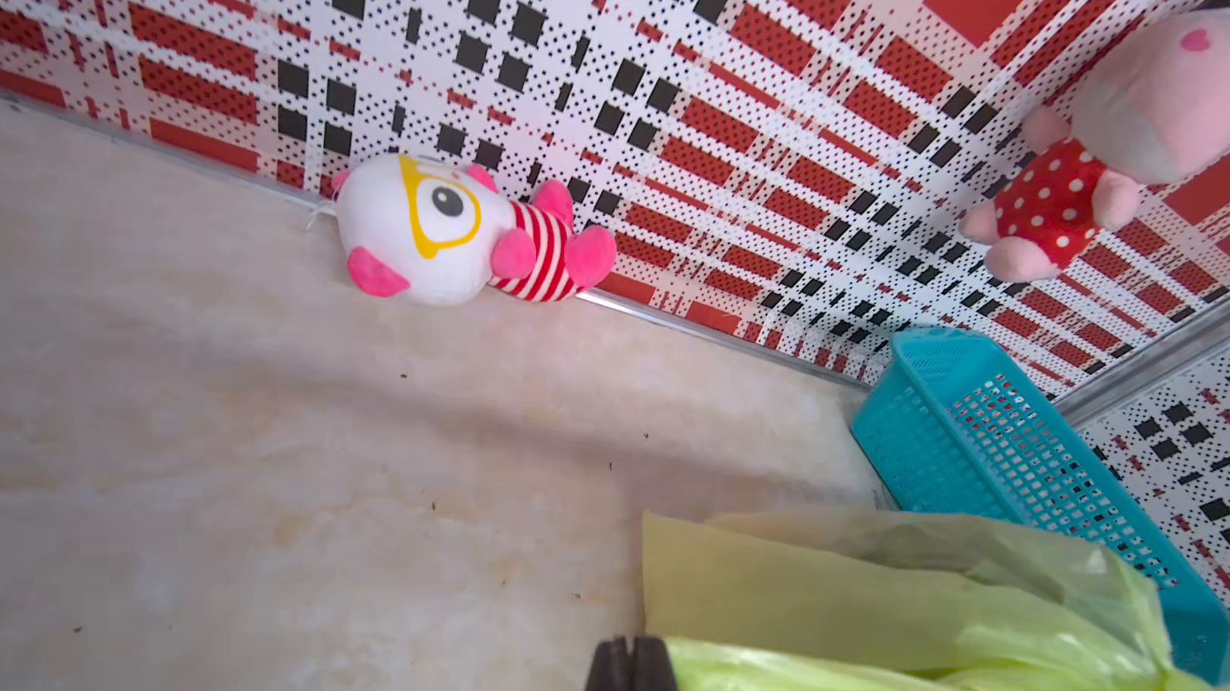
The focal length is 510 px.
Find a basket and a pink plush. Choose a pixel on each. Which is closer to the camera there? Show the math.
Basket: at (960, 442), depth ≈ 44.3 cm
Pink plush: at (1173, 97), depth ≈ 33.0 cm
Comparison: 33.0 < 44.3
Answer: pink plush
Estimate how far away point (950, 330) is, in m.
0.59
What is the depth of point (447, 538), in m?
0.30
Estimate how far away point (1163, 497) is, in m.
0.65
